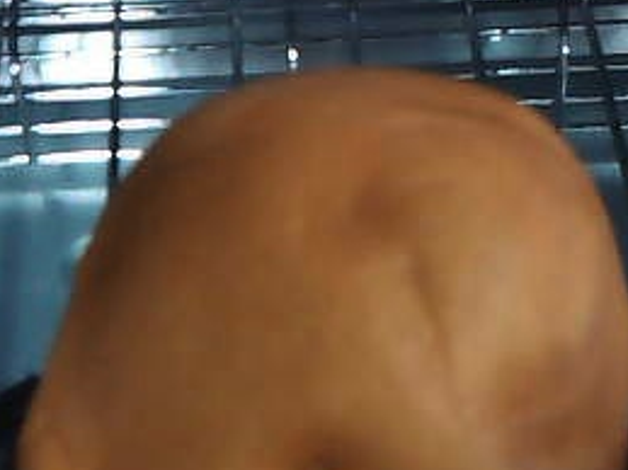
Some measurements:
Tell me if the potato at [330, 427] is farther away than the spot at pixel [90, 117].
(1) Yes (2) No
2
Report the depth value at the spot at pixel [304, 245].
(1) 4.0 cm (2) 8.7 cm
2
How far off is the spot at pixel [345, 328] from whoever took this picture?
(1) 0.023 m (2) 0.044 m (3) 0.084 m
3
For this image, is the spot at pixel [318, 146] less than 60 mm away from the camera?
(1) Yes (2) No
2
